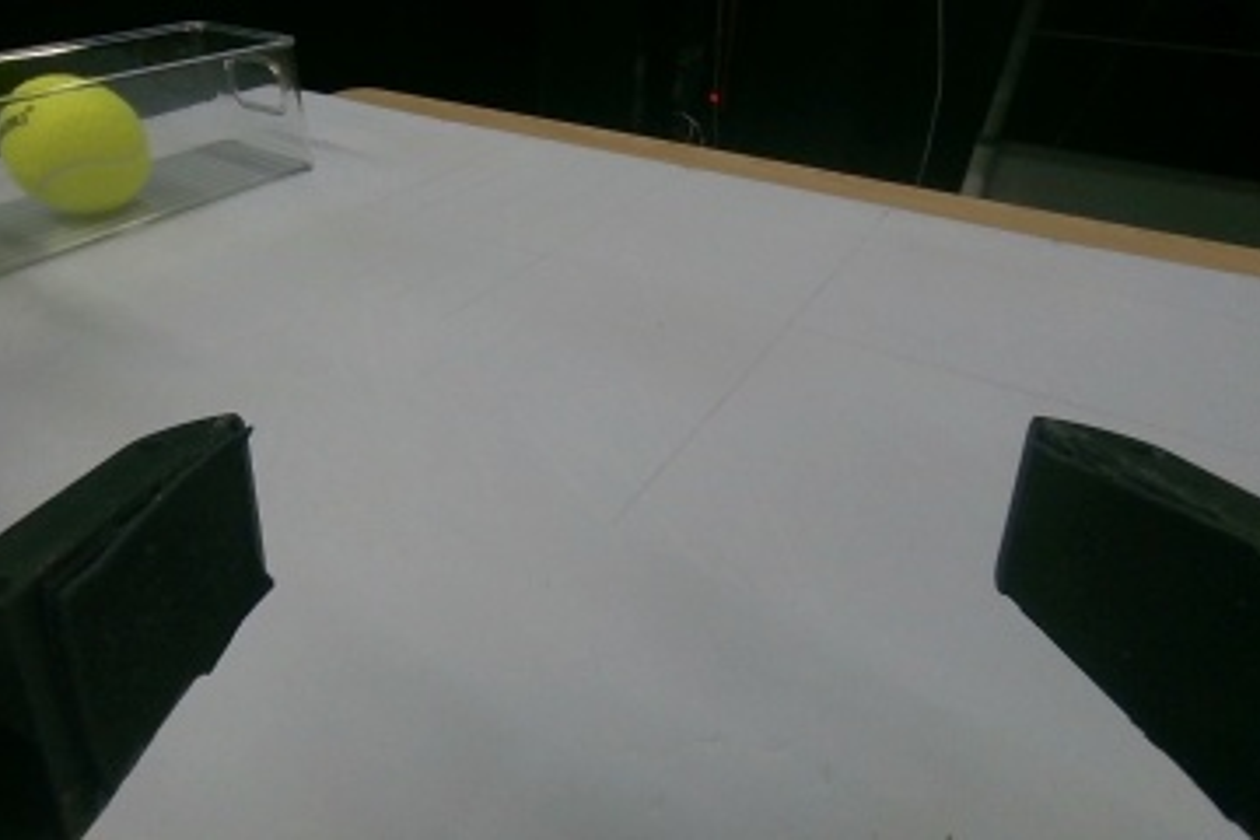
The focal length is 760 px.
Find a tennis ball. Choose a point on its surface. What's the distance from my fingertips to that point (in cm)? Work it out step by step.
Where the fingertips would meet: pixel (625, 464), depth ≈ 11.2 cm
Tennis ball: pixel (68, 131), depth ≈ 34.6 cm
Forward = object depth − fingertip depth = 34.6 − 11.2 = 23.4 cm
Right of the fingertips ≈ -23.7 cm
Down from the fingertips ≈ -13.9 cm
Total distance = √(forward² + right² + down²) = √(23.4² + (-23.7)² + (-13.9)²) = 36.1 cm
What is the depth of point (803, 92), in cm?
158.9
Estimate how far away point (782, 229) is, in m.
0.379
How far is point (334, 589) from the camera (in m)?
0.196
